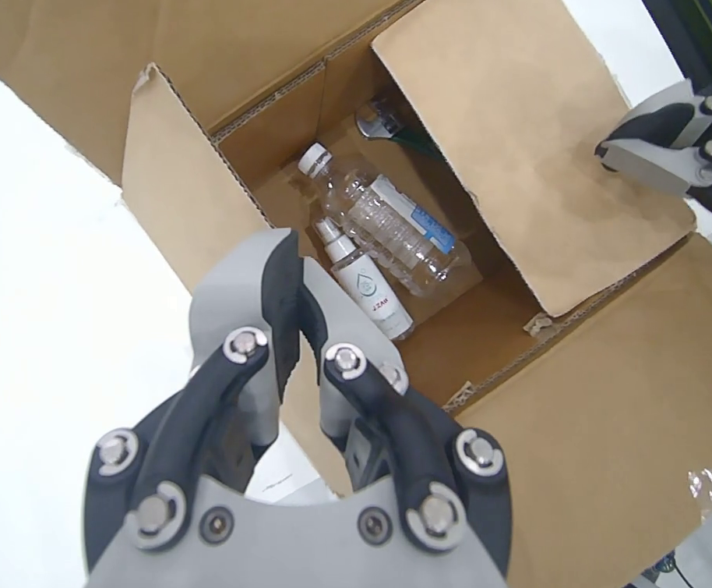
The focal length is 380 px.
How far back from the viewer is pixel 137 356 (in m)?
0.371

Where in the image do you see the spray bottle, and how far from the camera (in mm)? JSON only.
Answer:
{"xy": [365, 289], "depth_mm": 359}

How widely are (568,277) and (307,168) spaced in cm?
22.5

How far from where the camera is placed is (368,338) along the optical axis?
0.330ft

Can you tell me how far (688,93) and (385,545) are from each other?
26.7cm

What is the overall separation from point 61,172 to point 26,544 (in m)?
0.418

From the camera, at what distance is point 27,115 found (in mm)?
321

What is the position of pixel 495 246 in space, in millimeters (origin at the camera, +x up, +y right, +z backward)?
(50, 145, -406)

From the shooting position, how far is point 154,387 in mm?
377

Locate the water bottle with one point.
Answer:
(385,228)

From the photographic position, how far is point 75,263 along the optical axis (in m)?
0.349

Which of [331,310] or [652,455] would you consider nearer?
[331,310]

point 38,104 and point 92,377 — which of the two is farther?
point 92,377

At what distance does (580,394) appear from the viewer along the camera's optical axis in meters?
0.246

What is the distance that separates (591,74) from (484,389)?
0.715 ft

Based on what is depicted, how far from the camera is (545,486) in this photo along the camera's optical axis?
23.2 cm

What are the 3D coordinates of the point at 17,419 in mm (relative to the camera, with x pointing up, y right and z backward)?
(-140, -365, -354)

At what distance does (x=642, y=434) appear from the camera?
23.5 centimetres

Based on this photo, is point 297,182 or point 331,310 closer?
point 331,310
